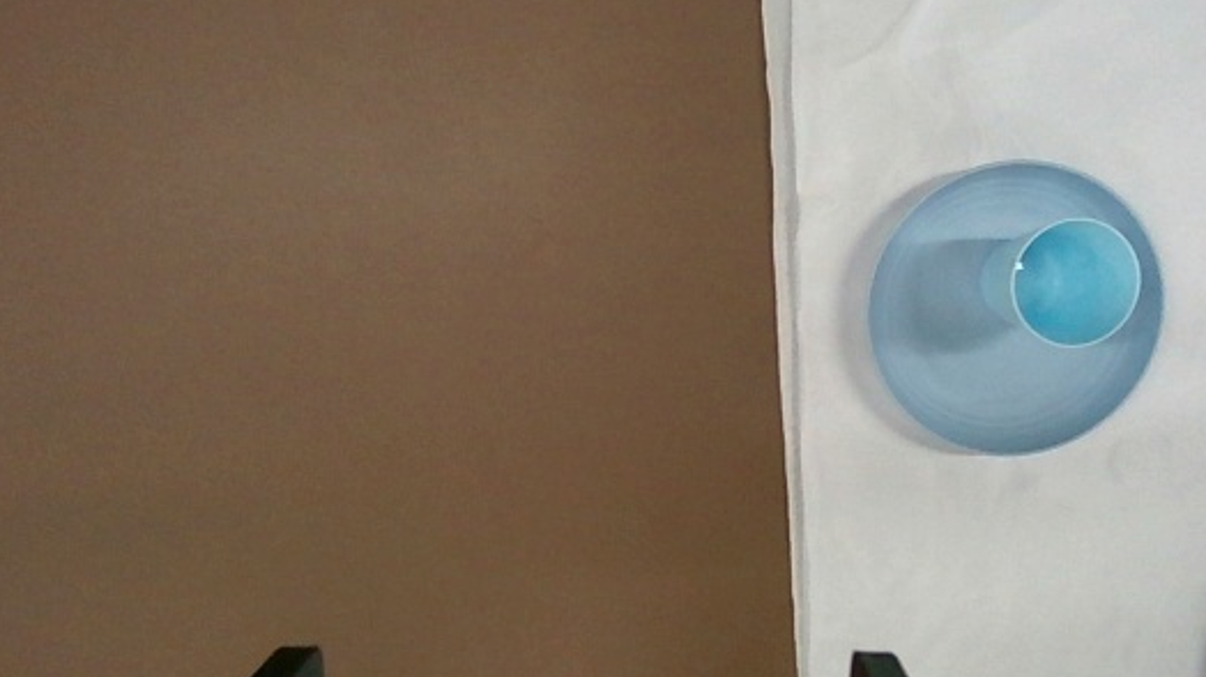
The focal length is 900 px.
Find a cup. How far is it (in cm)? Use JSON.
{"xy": [1062, 282], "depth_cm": 57.9}
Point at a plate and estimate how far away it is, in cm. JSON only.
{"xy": [974, 378], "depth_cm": 61.6}
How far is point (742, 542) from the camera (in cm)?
65.0
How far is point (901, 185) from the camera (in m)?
0.607
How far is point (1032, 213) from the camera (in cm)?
60.1
